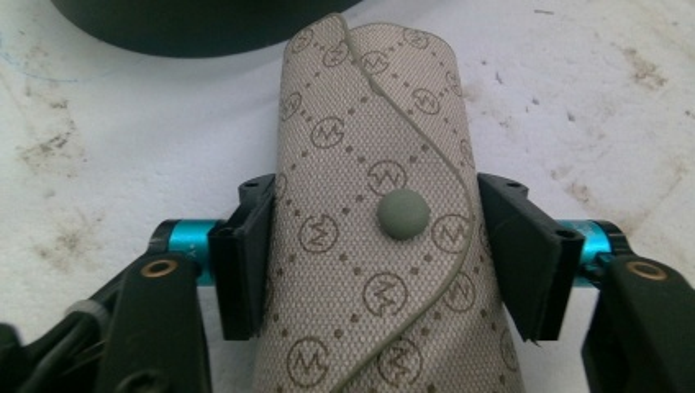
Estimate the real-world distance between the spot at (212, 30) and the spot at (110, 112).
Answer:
Looks like 4.7 centimetres.
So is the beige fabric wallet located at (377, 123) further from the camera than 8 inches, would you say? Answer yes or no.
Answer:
No
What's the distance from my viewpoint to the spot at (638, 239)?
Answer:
Close to 11.3 centimetres.
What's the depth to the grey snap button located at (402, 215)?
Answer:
Around 7.4 centimetres.
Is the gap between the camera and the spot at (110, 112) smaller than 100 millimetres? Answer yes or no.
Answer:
No
